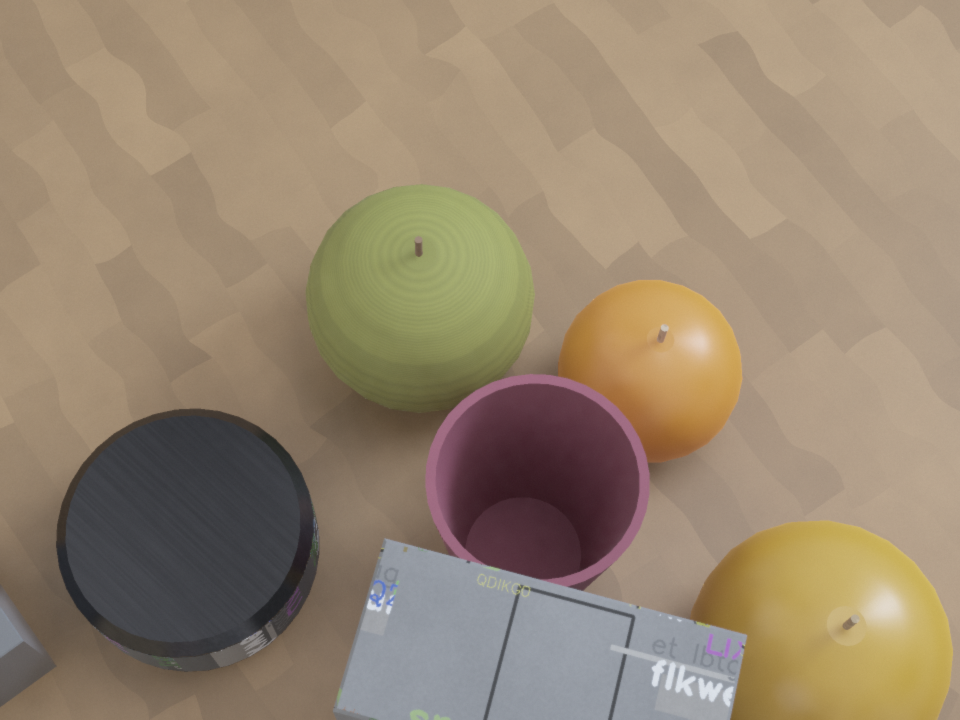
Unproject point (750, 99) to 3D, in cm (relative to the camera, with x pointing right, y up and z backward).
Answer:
(10.8, 10.4, -60.8)

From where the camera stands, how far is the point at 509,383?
0.462 meters

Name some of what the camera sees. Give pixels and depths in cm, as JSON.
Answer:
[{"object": "cup", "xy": [538, 480], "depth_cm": 52.7}]

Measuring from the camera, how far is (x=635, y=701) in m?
0.344

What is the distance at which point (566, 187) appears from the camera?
591mm

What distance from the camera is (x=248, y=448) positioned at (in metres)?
0.513

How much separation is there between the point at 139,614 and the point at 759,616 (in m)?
0.197

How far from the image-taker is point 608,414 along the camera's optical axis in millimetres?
461

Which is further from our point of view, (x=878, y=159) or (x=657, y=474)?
(x=878, y=159)

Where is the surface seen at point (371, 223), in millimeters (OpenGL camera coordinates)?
(-36, 45, -507)

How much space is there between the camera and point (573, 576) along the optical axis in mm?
441

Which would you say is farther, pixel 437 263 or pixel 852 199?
pixel 852 199

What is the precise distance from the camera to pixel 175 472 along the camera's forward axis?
51.0cm

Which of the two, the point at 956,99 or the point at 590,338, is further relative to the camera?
the point at 956,99

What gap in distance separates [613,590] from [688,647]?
18.6 centimetres

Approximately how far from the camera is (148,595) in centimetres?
49.4

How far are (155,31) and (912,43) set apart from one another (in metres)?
0.306

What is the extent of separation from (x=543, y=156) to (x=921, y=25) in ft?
0.549
